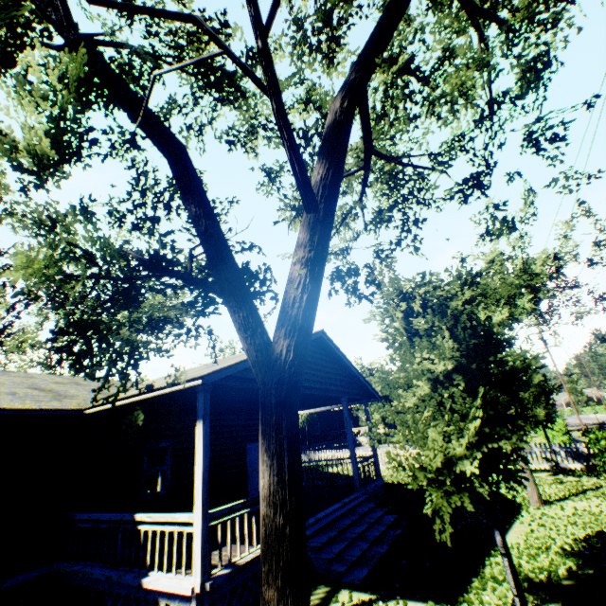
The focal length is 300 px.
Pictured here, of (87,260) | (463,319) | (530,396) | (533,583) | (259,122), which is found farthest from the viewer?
(530,396)

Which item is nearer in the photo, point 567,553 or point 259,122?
point 259,122

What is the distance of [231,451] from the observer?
1303 centimetres

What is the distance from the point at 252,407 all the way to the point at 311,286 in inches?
461

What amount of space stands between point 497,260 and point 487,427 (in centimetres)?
838

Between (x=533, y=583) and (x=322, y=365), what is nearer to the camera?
(x=533, y=583)

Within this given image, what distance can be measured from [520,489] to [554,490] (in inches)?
49.4

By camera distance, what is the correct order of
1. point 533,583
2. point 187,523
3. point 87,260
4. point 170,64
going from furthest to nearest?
point 187,523
point 533,583
point 170,64
point 87,260

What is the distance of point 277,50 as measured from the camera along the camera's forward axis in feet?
9.09

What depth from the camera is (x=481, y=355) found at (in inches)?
208

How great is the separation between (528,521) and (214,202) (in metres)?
12.3

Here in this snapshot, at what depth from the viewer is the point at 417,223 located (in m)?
3.39

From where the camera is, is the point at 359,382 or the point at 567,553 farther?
the point at 359,382

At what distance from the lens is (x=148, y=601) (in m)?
6.37

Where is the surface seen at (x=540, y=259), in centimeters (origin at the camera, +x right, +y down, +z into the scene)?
(791, -144, 1011)

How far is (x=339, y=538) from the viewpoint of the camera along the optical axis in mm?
8172

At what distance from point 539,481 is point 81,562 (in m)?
17.7

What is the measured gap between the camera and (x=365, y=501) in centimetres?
1088

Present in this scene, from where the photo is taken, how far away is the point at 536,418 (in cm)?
1752

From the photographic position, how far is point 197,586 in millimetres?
5191

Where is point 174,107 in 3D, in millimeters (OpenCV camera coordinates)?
(-1150, -1752, 2715)

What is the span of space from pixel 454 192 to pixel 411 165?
2.16ft

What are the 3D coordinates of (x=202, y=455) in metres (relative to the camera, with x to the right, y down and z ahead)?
(-2.00, 3.03, 6.00)
